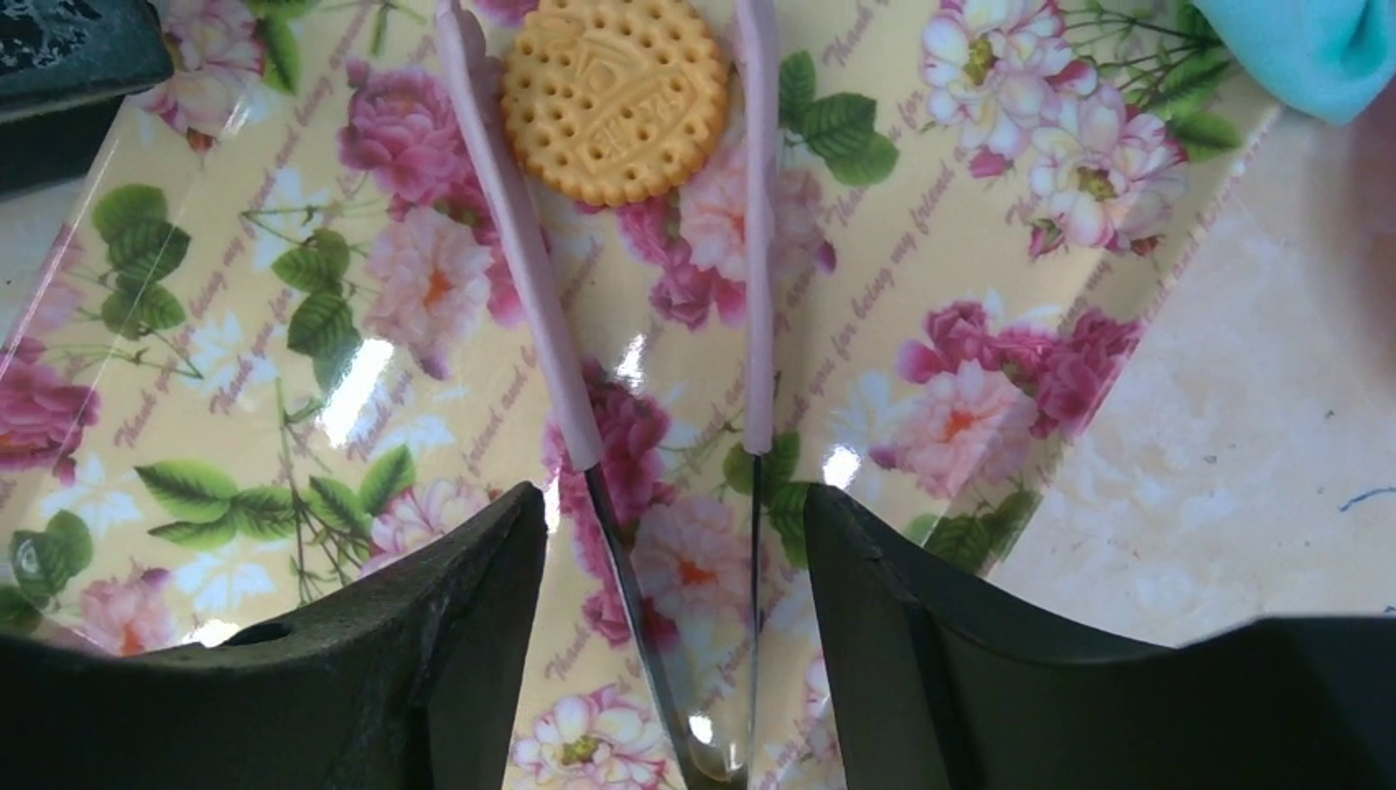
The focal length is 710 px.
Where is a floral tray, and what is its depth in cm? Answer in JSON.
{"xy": [274, 410], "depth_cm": 16.8}
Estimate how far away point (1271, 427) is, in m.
0.165
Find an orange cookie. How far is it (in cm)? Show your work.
Pixel: (613, 61)
Opposite edges: (502, 102), (726, 102)
Span in the image = 726 - 502 = 224 px
True span ≈ 4.8 cm
Distance = focal length * true span / span in the image = 710 * 4.8 / 224 = 15.2 cm
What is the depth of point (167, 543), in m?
0.172
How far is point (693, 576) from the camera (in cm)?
16.7
